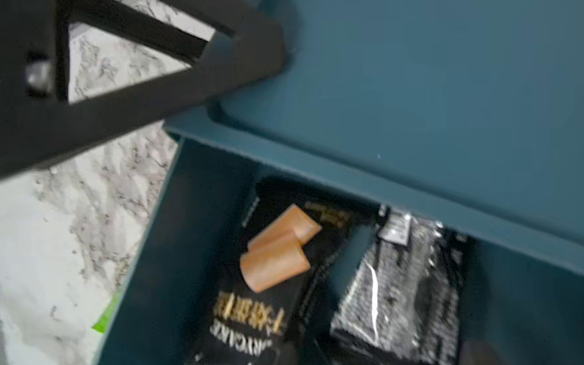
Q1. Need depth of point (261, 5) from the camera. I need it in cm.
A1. 14.6 centimetres

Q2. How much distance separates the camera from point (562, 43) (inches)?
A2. 4.6 inches

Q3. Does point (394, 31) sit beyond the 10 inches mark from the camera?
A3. no

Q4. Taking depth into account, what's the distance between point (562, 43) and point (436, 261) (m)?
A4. 0.080 metres

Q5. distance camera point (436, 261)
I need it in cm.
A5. 15.8 centimetres

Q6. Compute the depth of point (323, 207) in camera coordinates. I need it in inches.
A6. 7.0 inches

